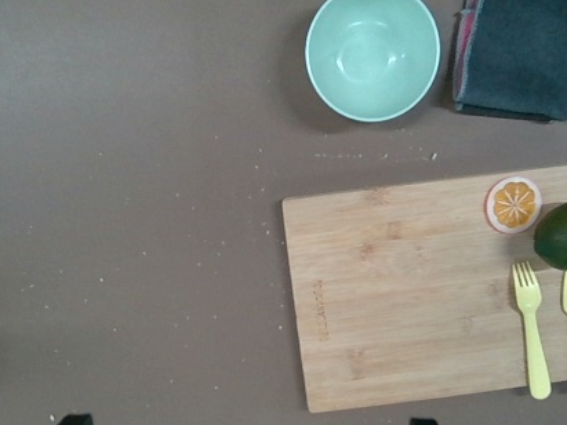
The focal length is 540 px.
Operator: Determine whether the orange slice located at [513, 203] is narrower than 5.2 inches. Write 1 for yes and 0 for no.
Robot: 1
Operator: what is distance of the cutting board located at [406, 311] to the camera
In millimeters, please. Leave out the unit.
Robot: 562
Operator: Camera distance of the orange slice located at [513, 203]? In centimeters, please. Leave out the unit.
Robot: 53.8
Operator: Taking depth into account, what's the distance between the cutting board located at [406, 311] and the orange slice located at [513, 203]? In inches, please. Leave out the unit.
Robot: 6.1
